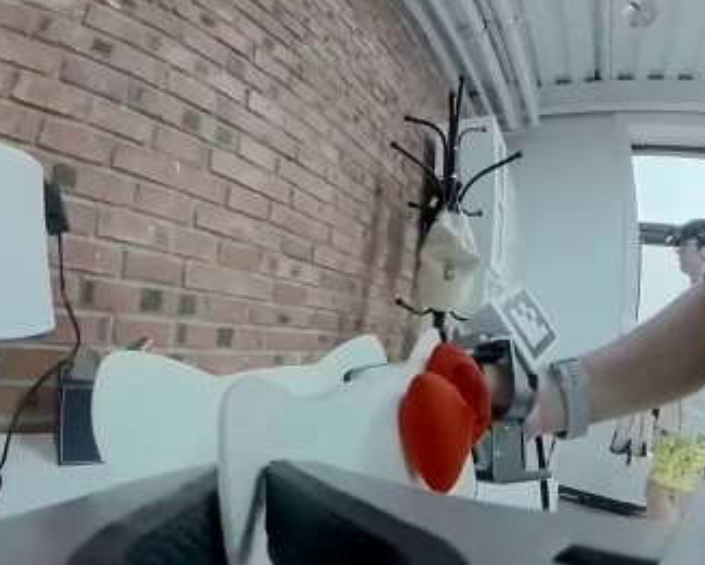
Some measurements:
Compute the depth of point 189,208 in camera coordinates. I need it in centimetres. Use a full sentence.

The range from the camera to point 189,208 is 55.1 centimetres.

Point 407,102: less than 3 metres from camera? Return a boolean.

True

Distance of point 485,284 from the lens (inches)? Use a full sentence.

The distance from the camera to point 485,284 is 51.7 inches.

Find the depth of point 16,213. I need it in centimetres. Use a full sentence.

In camera coordinates, point 16,213 has a depth of 18.1 centimetres.

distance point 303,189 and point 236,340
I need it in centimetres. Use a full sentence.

Point 303,189 and point 236,340 are 42.3 centimetres apart.

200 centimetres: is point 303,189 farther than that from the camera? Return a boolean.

False

